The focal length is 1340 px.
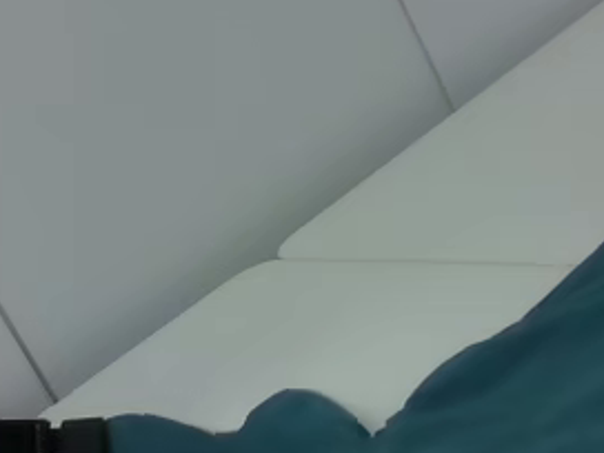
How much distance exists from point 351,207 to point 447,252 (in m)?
0.172

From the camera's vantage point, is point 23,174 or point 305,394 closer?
point 305,394

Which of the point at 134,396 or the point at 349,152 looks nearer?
the point at 134,396

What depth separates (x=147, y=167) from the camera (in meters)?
0.934

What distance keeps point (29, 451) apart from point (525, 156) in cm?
39.9

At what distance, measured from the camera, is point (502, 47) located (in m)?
1.080

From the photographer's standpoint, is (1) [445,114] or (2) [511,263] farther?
(1) [445,114]

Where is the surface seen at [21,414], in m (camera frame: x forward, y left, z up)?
(0.899, 0.189, -0.126)

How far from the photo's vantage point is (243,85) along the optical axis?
3.174ft

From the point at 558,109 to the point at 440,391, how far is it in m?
0.360

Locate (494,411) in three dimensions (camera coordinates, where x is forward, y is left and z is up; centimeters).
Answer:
(56.7, -8.0, -7.7)

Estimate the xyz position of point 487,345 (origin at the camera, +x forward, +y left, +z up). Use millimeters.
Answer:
(613, -83, -54)

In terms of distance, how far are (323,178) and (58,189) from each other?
8.19 inches

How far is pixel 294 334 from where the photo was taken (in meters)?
0.769

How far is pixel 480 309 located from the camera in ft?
2.205

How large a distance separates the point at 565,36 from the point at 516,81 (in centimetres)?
7.7

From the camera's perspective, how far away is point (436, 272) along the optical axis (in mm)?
747

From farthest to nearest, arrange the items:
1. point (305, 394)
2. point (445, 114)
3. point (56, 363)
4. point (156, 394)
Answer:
point (445, 114)
point (56, 363)
point (156, 394)
point (305, 394)

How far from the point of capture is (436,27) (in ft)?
3.444

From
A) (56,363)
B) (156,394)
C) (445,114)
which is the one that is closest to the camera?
(156,394)

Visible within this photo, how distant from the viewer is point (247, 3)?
966mm

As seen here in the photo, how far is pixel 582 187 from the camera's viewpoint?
0.757 m

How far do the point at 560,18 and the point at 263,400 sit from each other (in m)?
0.534
